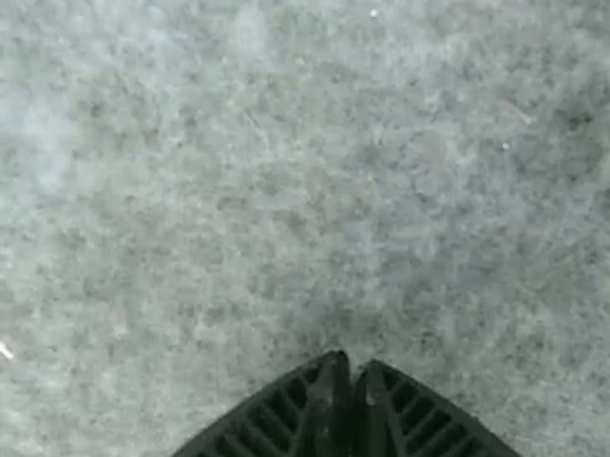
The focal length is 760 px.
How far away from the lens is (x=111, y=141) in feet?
0.410

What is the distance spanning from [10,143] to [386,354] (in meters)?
0.068

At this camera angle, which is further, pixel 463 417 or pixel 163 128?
pixel 163 128

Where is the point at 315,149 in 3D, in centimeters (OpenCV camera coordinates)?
(0.2, -1.3, 12.4)

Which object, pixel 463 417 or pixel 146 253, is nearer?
pixel 463 417

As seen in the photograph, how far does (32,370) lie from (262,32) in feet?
0.214

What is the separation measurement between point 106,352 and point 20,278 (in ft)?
0.058

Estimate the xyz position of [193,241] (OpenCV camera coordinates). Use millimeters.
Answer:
(-18, 2, 126)

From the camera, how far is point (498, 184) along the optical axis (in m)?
0.124

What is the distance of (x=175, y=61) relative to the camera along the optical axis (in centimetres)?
12.4

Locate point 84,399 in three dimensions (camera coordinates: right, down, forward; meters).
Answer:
(-0.035, 0.028, 0.127)

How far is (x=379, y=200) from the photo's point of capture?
0.409ft

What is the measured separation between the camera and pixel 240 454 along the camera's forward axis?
0.100 m

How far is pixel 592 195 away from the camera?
0.124 metres

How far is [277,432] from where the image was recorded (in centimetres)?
10.7

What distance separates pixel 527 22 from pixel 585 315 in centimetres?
5.0

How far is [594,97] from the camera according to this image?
0.402 ft

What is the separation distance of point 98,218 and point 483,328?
65mm

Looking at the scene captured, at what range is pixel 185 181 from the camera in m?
0.125
